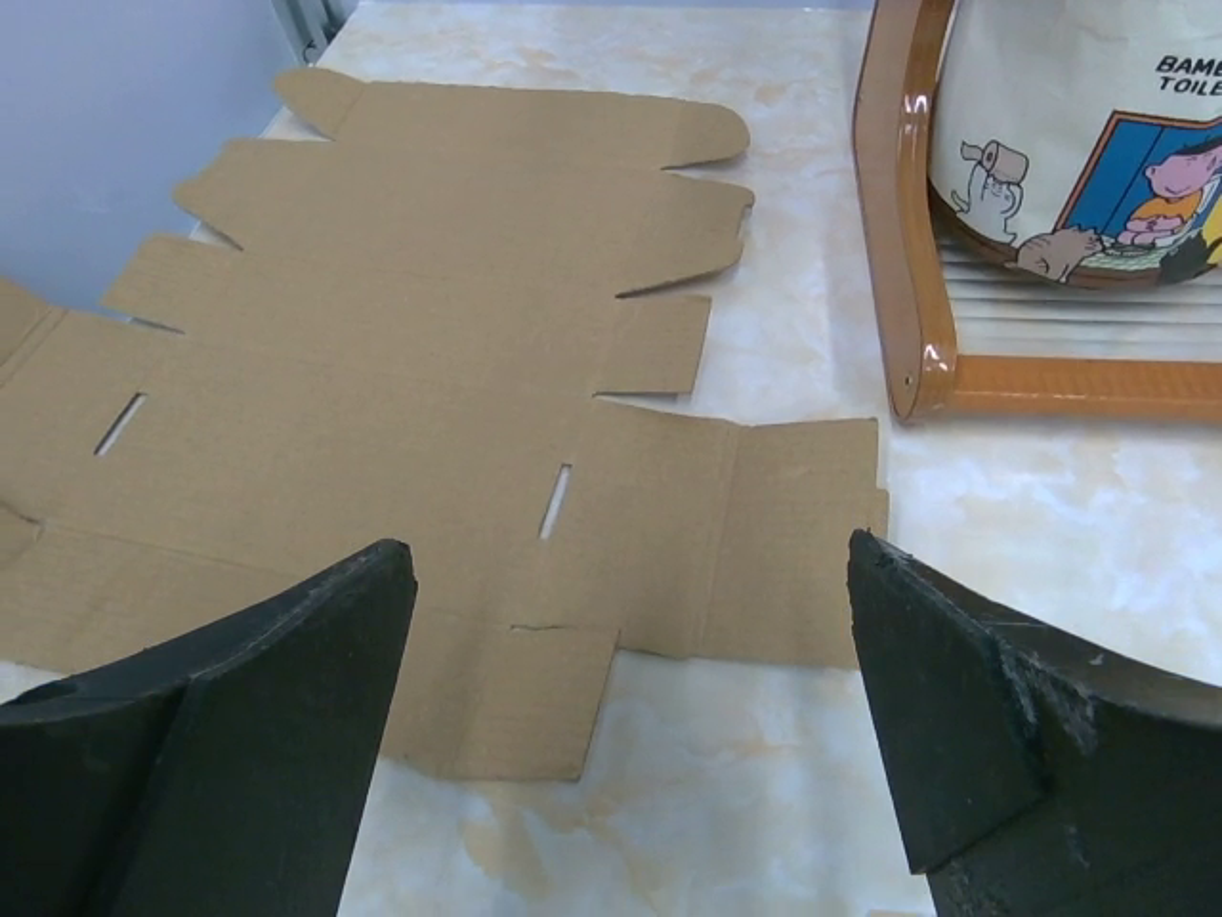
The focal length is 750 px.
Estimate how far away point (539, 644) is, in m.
0.228
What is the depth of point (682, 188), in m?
0.341
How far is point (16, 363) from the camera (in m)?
0.300
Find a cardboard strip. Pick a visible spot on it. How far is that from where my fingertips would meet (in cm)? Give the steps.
Where the fingertips would meet: at (625, 555), depth ≈ 14.9 cm
Cardboard strip: at (617, 128), depth ≈ 36.9 cm
Ahead = object depth - fingertip depth = 36.9 - 14.9 = 22.0 cm
Right of the fingertips ≈ -0.2 cm
Down from the fingertips ≈ -18.3 cm
Total distance = sqrt(ahead^2 + right^2 + down^2) = sqrt(22.0^2 + (-0.2)^2 + (-18.3)^2) = 28.6 cm
